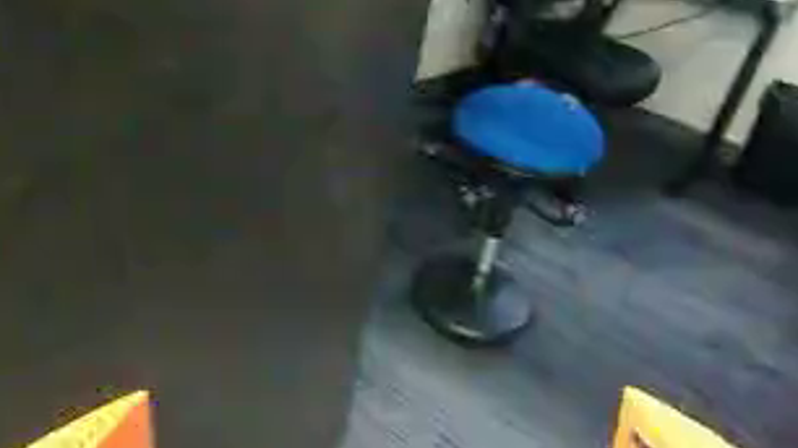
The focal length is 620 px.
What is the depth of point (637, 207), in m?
2.317
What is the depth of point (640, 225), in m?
2.203
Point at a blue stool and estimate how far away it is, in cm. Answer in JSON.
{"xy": [530, 136], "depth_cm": 126.2}
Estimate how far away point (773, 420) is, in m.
1.490
